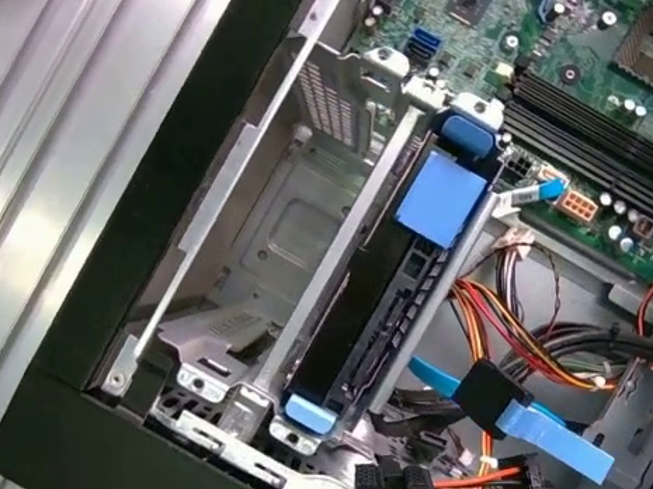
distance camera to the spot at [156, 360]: 17.3cm
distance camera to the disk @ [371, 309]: 18.7cm
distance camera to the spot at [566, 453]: 13.3cm
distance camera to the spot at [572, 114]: 31.4cm
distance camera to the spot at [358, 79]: 20.3cm
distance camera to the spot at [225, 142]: 17.3cm
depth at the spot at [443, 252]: 18.8cm
